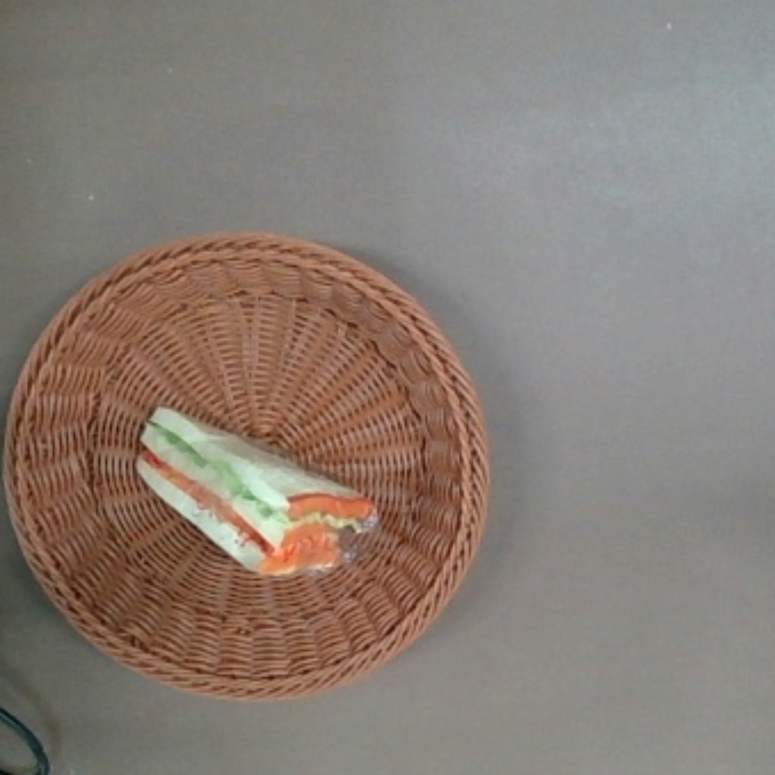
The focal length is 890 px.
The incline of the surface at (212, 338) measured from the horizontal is 3 deg.
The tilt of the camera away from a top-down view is 9 deg.
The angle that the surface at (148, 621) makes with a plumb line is 33 deg.
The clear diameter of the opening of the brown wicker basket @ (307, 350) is 27.2 cm.
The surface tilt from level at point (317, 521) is 64 deg.
